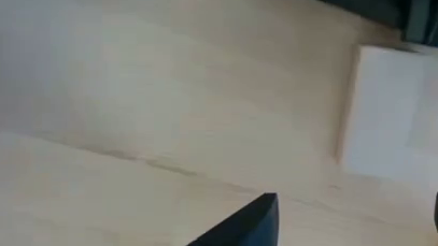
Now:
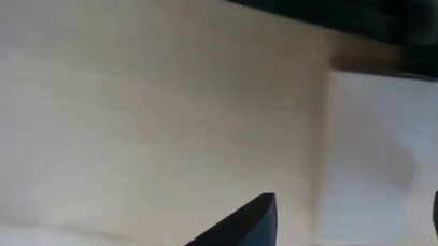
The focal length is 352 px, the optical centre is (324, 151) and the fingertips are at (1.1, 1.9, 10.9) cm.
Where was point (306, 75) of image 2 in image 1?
[338, 47]
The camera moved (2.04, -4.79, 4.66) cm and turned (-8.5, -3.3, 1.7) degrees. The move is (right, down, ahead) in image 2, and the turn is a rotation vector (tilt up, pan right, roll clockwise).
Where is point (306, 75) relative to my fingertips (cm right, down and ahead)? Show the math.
Same point in image 1: (338, 47)
Lens distortion: small
Without the rotation = (338, 47) rotated by (8.5, 3.3, -1.7) degrees = (356, -14)
Disparity in y = -14 - 75 = -89 px
Pixels from centre = -14 - 151 = -165 px
Depth = (focal length * move down - pixels from centre * move ahead) / disparity = (352 * (-4.79) - (-165) * 4.66) / (-89) = (-1686.08 - (-768.9)) / (-89) = -917.18 / (-89) = 10.3 cm
Right of the camera = (x - centre x) * depth / focal length = (306 - 324) * 10.3 / 352 = -0.5 cm
Down from the camera = (y - centre y) * depth / focal length = (75 - 151) * 10.3 / 352 = -2.2 cm
Offset = (right, down, depth) - fingertips = (-0.5, -2.2, 10.3) - (1.1, 1.9, 10.9) = (-1.6, -4.1, -0.6) cm
Between the fingers? no
